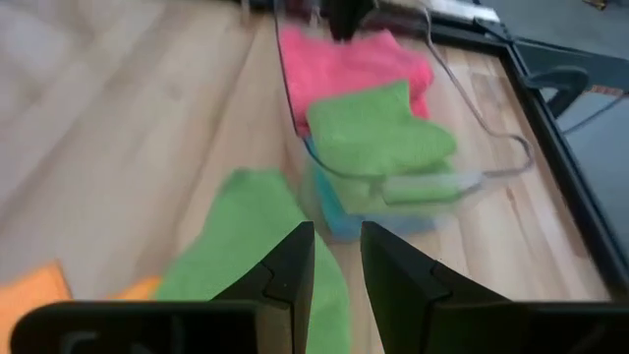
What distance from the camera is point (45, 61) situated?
35.8 centimetres

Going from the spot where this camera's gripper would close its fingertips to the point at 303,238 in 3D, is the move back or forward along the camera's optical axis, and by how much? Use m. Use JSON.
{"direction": "back", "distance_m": 0.019}

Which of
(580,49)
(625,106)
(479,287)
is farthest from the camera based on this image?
(580,49)

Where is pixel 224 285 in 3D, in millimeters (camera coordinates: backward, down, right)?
(-207, 70, -57)

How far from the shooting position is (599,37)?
2612 mm

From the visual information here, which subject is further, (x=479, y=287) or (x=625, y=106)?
(x=625, y=106)

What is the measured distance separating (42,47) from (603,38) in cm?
366.5

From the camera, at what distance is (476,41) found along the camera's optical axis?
506 millimetres

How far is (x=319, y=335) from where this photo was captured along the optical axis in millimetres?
215

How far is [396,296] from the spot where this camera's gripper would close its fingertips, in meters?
0.036

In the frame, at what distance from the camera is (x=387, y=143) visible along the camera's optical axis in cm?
23.4

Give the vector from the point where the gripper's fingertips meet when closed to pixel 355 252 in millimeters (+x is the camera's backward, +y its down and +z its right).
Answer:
(-166, 45, 26)

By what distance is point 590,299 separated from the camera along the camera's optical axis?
28.2cm

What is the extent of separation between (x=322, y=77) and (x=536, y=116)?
30.7cm

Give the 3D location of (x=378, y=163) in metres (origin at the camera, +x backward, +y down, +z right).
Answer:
(-0.221, -0.010, 0.046)

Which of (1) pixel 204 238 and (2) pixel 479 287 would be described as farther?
(1) pixel 204 238

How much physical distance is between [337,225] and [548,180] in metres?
0.273

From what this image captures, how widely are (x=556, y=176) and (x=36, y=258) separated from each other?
50.8 centimetres

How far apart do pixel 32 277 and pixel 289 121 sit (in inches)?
10.12

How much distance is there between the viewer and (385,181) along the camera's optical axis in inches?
8.65

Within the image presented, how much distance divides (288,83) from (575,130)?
2219 millimetres

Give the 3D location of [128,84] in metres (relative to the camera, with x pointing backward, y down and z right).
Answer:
(-0.355, -0.106, -0.206)

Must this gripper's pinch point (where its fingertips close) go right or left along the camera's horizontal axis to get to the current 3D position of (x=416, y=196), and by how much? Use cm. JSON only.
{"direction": "right", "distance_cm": 6.3}

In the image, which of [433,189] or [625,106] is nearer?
[433,189]

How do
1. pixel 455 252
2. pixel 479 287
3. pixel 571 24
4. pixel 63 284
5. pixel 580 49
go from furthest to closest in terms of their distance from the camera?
pixel 571 24 → pixel 580 49 → pixel 455 252 → pixel 63 284 → pixel 479 287

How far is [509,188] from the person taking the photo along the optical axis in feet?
1.146

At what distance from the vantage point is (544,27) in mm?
2594
